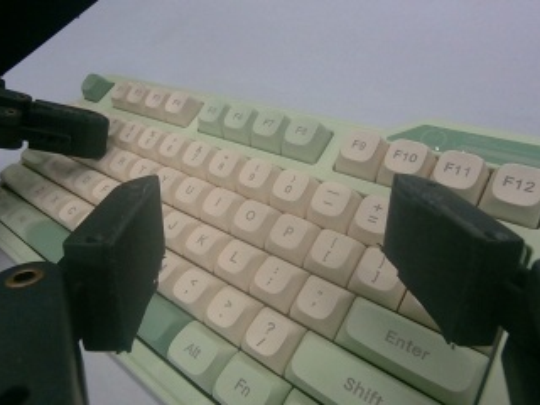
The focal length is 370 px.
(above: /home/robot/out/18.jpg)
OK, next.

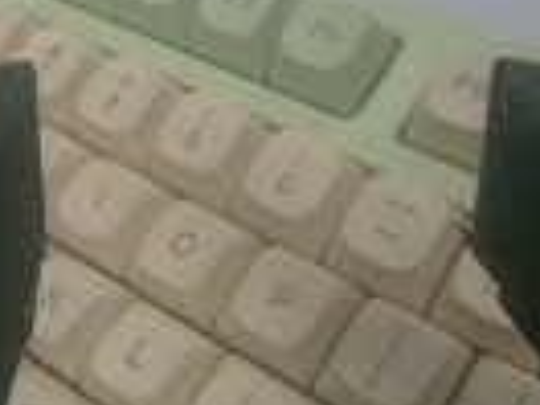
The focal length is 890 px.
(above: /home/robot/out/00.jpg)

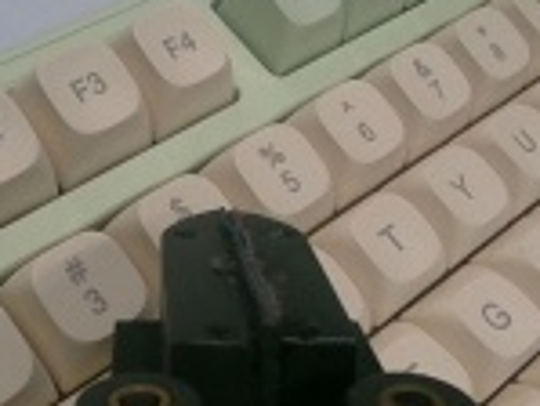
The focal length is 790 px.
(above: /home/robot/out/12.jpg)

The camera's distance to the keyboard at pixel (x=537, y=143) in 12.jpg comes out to 15 centimeters.
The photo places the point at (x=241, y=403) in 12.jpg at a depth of 8 centimeters.
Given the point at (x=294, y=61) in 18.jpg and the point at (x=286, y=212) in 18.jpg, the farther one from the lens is the point at (x=294, y=61) in 18.jpg.
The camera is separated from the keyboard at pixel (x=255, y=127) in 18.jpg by 18 centimeters.
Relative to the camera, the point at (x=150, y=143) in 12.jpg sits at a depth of 13 centimeters.
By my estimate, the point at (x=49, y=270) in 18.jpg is 7 centimeters from the camera.
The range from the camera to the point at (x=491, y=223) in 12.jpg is 14 centimeters.
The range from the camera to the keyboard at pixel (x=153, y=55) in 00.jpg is 18 centimeters.
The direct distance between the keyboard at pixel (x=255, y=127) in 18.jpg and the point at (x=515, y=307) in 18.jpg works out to 13 centimeters.
